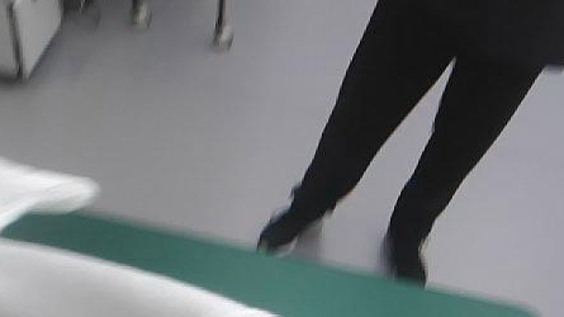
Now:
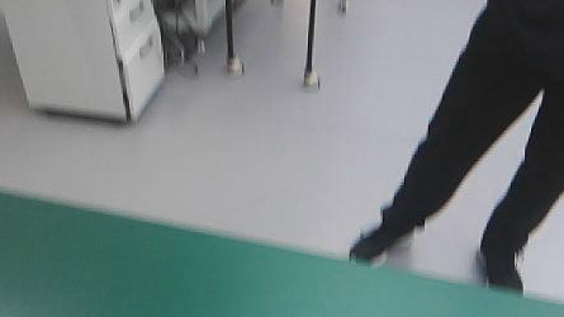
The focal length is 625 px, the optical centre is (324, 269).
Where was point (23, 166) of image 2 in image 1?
out of view
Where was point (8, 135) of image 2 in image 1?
out of view
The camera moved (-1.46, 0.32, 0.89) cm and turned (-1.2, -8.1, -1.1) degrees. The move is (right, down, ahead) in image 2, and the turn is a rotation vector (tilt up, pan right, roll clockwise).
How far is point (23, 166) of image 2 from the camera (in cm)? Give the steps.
In image 1: out of view, so can't triangulate
Depth ≈ 208.0 cm
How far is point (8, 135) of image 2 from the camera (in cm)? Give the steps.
In image 1: out of view, so can't triangulate
Depth ≈ 220.4 cm
